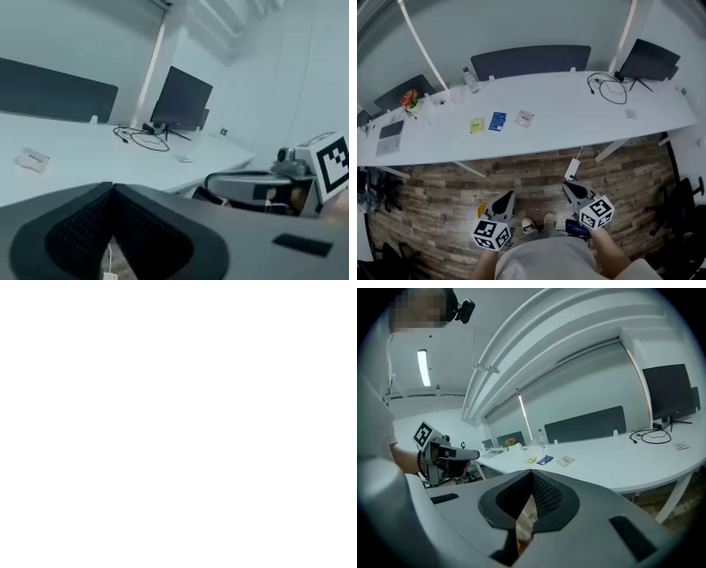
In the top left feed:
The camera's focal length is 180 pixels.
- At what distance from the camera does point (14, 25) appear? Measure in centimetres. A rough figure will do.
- Approximately 57 centimetres.
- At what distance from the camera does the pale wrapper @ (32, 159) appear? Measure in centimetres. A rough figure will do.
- Approximately 42 centimetres.
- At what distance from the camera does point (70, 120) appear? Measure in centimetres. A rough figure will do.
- Approximately 82 centimetres.
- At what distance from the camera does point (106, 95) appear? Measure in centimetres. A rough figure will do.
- Approximately 93 centimetres.
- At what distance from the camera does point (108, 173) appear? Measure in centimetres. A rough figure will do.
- Approximately 58 centimetres.
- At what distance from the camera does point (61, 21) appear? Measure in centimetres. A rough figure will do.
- Approximately 75 centimetres.
